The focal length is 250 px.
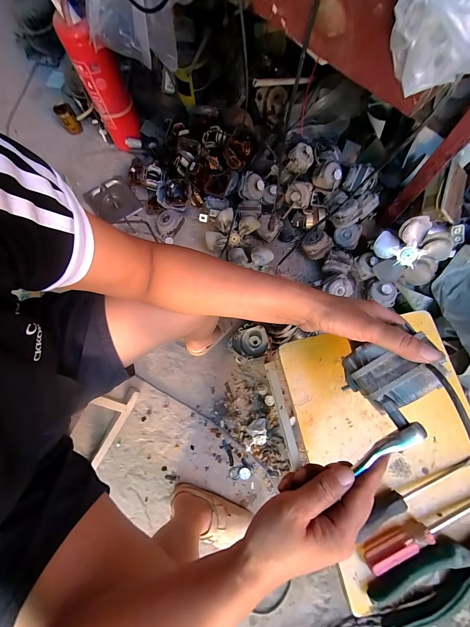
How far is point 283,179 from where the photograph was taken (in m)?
0.895

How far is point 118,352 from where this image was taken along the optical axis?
410 millimetres

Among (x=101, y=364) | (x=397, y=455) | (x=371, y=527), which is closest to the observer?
(x=371, y=527)

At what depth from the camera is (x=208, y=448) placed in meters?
0.737

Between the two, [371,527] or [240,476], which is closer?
[371,527]

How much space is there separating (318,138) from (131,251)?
95.1cm

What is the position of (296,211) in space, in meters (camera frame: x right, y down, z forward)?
(0.212, -0.349, 0.874)

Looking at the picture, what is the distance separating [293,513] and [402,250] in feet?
2.509

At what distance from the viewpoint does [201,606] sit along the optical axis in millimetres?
205

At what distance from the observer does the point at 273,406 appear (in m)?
0.765

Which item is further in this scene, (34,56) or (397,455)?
(34,56)

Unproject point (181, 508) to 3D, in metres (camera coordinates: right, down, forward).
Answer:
(-0.138, 0.498, 0.650)

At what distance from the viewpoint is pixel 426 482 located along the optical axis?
0.332 metres

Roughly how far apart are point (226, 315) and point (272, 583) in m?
0.251

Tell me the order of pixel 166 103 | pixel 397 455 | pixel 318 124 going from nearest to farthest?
pixel 397 455
pixel 318 124
pixel 166 103

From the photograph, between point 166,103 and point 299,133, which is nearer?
point 299,133

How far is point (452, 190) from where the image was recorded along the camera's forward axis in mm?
714

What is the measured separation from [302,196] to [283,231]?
125 mm

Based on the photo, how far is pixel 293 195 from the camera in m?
0.846

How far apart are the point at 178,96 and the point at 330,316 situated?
123.1 cm

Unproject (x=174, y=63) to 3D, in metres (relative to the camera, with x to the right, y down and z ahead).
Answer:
(-0.130, -0.540, 0.549)

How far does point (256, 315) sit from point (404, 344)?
152 mm

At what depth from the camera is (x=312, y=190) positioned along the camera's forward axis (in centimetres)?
84.9
